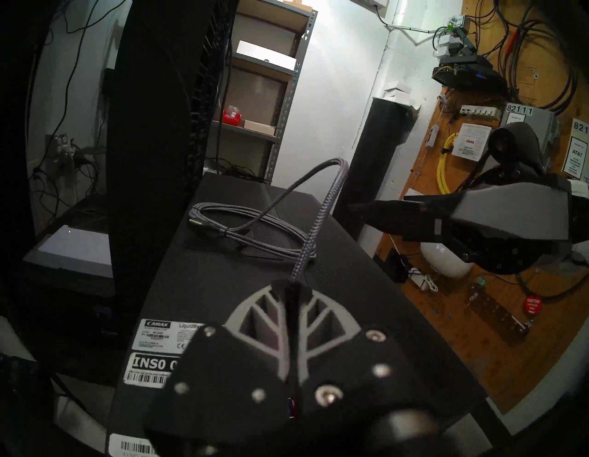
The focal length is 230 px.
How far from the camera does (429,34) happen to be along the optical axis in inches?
50.67

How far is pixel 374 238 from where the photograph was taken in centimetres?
167.3

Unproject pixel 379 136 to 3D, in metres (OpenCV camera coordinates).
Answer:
(0.597, -0.622, 1.491)

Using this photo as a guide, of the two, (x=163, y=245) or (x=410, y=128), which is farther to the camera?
(x=410, y=128)

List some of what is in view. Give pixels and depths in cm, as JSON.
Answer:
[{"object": "small silver plug", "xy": [194, 222], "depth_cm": 31.8}]

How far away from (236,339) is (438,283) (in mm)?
1294

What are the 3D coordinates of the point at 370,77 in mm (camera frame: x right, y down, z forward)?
(585, -1125, 1564)

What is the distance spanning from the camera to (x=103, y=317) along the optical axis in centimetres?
57.2

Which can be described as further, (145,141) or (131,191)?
(131,191)

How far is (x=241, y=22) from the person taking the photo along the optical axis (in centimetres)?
122.3

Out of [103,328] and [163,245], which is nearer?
[163,245]

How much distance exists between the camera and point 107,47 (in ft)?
3.283

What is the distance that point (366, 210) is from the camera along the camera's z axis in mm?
150

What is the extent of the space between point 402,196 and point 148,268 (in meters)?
1.485

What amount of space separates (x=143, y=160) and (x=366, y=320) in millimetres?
418

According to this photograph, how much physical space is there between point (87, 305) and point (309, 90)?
169.8 centimetres

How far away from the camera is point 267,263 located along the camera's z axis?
29.7 centimetres

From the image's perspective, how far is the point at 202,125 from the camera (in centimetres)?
53.0
